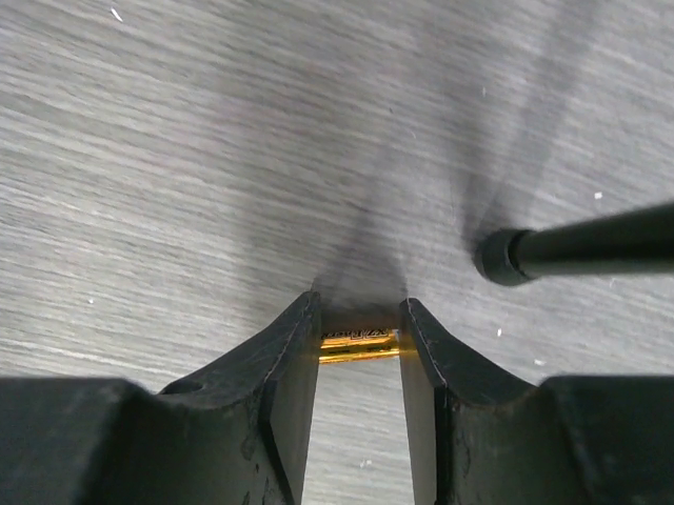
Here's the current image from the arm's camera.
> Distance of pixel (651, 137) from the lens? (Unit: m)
0.14
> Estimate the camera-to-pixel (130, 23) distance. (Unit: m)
0.13
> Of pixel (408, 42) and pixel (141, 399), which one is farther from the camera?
pixel (408, 42)
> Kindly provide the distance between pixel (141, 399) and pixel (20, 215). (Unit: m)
0.13
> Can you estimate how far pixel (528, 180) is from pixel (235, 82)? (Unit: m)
0.10
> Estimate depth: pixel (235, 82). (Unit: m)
0.13
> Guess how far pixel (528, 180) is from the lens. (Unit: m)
0.15
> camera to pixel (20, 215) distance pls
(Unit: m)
0.14
